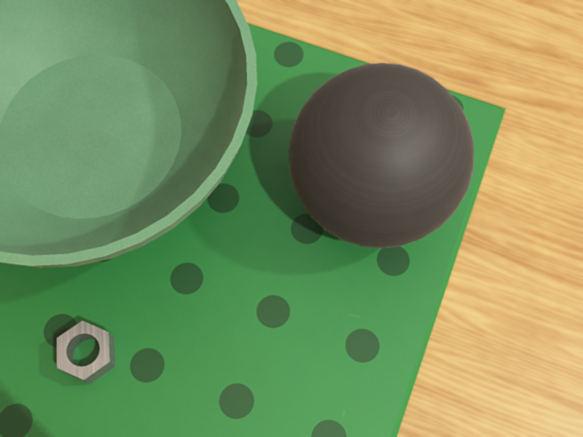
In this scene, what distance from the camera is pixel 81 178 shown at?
26.7cm

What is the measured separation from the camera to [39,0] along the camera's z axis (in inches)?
10.80

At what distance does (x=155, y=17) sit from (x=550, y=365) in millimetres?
788

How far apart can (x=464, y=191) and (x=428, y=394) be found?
2.394 feet

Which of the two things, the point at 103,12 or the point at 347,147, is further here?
the point at 103,12

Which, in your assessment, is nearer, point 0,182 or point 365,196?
point 365,196

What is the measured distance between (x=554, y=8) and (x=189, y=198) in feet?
3.340

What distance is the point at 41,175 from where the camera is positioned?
0.879ft

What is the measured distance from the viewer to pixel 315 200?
0.230 m

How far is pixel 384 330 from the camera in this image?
253 millimetres

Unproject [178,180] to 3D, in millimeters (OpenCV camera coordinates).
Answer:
(-38, -13, 262)

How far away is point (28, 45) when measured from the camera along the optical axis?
0.279 meters

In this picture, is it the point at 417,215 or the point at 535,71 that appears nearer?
the point at 417,215

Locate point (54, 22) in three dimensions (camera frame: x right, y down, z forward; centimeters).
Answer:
(-8.4, -6.9, 27.9)

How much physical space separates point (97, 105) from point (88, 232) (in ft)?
0.165

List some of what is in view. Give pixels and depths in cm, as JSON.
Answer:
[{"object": "ball", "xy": [381, 155], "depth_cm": 21.5}]

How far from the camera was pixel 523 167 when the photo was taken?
1026 mm

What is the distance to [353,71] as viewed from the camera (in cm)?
23.2
